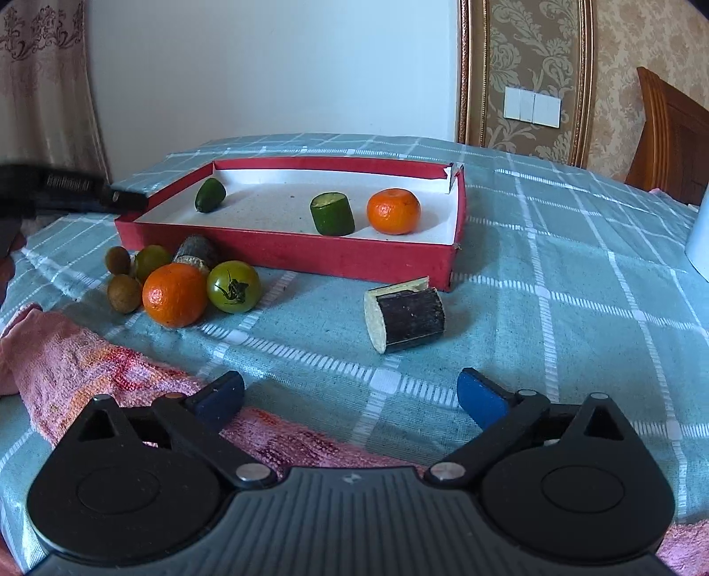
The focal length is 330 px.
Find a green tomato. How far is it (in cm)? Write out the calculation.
Position in the image: (232, 282)
Edge pixels: (234, 260), (234, 313)
Size in the image = 313 - 260 = 53 px
Physical size ≈ 3.1 cm
Distance = focal length · physical size / size in the image = 330 · 3.1 / 53 = 19.3 cm
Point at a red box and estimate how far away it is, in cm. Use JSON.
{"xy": [284, 244], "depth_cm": 21.6}
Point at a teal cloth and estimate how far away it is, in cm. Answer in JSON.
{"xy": [577, 293], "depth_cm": 20.5}
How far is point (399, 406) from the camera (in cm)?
14.4
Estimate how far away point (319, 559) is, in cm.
3.6
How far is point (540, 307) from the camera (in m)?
0.20
